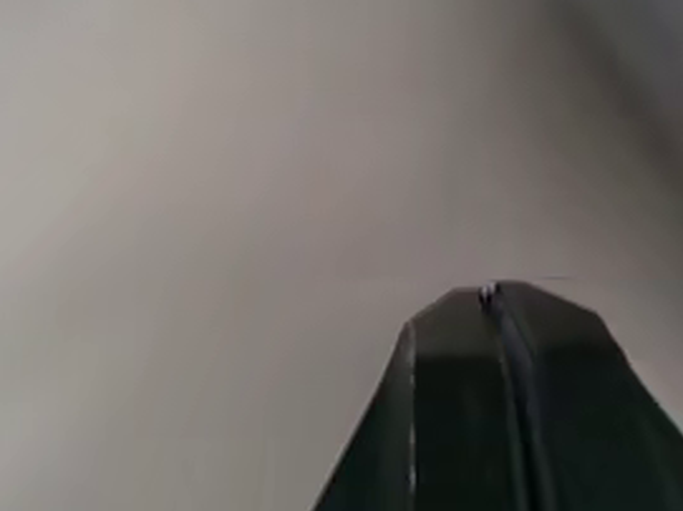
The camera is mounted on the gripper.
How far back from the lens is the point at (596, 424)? I'd say 6.6 centimetres.
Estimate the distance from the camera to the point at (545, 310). Maybe 7.9 centimetres.
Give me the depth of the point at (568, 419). The camera is 6.6 centimetres from the point at (568, 419).
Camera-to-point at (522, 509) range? It's about 6.3 centimetres away.
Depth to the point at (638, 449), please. The point at (638, 449) sits about 6.4 centimetres away.
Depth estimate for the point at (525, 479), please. 6.5 centimetres or so.
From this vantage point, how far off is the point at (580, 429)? Depth: 6.5 centimetres.
